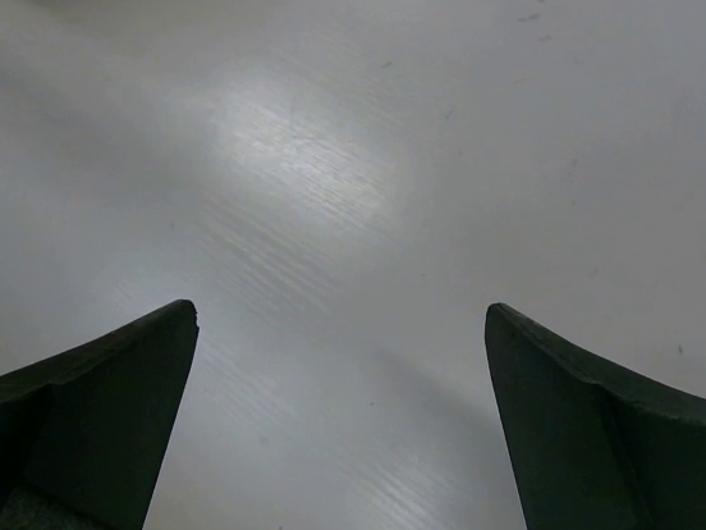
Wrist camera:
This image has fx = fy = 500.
1. Please report the distance between the lens and the surface at (526, 99). I need it in inches. Roughly is fine.
10
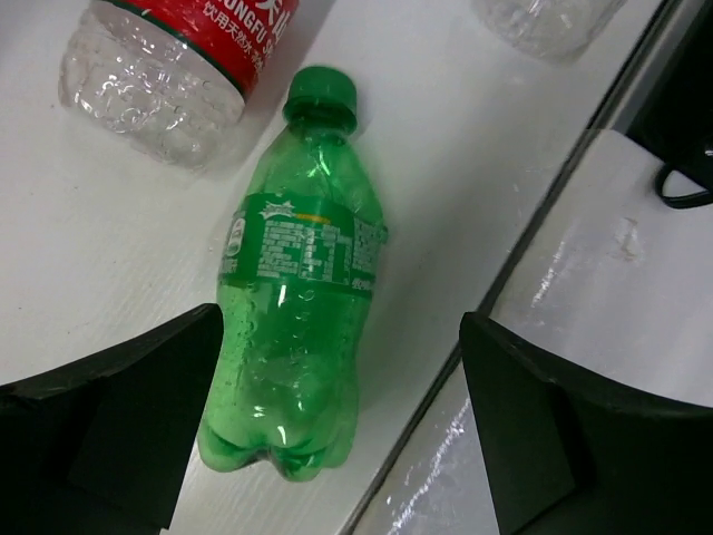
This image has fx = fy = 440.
2. Please report the distance between the lens and the surface at (505, 55). I need it in inches. Roughly is fine.
9
